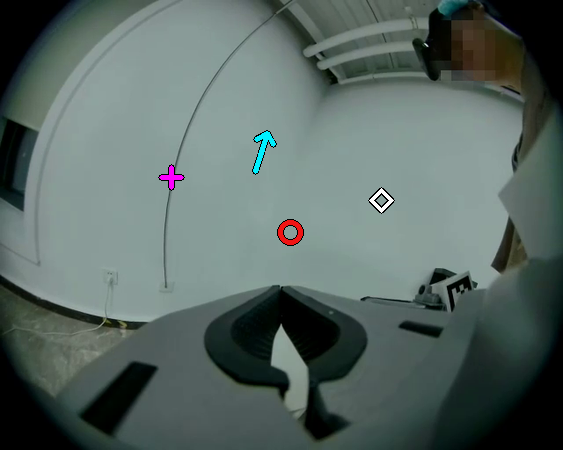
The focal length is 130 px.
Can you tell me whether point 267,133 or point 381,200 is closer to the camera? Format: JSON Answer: {"result": "point 381,200"}
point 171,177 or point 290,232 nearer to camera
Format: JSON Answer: {"result": "point 171,177"}
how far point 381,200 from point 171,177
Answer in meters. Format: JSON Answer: {"result_m": 1.071}
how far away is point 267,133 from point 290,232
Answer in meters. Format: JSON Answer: {"result_m": 0.706}
